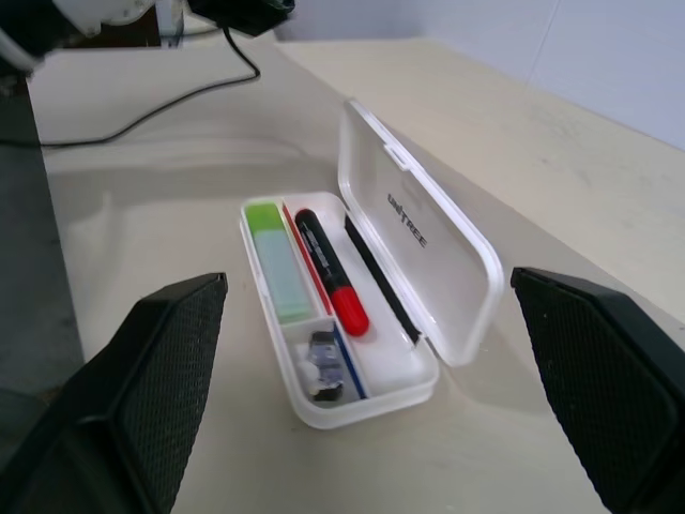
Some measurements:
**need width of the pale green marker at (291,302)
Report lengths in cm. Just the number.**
2.5

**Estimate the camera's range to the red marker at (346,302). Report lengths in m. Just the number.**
0.267

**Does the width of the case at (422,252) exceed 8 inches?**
no

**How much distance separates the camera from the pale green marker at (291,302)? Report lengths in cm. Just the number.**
27.1

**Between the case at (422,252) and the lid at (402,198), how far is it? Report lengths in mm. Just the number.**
38

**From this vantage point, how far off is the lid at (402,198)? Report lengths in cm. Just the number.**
27.2

